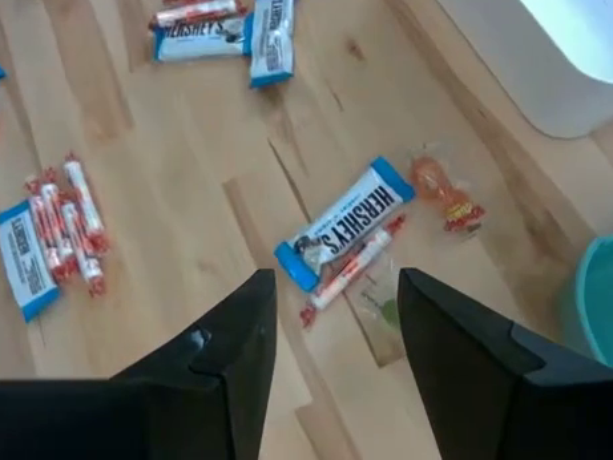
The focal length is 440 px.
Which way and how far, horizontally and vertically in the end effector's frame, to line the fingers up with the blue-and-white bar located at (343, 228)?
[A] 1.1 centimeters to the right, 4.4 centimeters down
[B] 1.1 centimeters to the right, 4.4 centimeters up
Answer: A
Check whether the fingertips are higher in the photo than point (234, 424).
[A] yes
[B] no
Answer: A
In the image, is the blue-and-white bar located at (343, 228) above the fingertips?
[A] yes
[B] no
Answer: A
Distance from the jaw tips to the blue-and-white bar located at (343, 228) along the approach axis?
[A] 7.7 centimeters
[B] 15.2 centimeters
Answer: B
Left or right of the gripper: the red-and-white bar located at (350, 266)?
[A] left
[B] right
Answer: B
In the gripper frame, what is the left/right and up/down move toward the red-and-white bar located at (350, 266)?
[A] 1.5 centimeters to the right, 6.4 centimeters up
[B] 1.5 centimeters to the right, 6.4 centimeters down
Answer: B
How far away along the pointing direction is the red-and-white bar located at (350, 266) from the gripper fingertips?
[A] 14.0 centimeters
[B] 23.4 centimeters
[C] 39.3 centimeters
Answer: A
